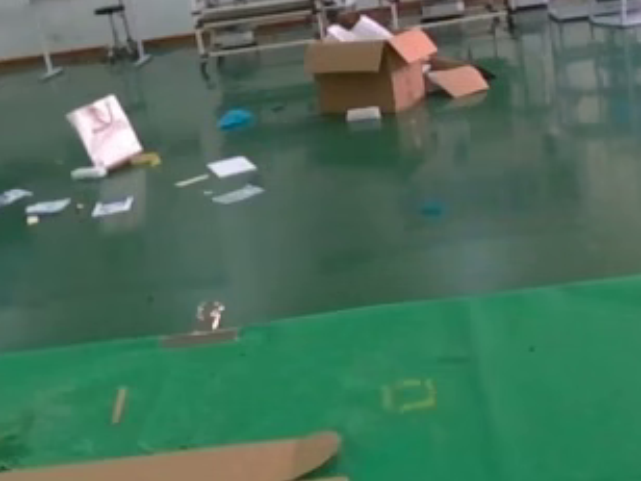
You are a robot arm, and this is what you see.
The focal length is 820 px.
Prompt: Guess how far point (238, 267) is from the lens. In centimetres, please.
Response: Approx. 298.3 centimetres

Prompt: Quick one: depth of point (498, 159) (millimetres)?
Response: Approx. 3629 millimetres

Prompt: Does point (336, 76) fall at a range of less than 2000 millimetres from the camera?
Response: No

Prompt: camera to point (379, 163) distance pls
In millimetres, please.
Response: Approx. 3851 millimetres

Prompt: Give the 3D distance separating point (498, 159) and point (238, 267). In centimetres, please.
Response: Approx. 135.0 centimetres

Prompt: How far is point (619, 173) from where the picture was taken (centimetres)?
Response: Approx. 325.0 centimetres

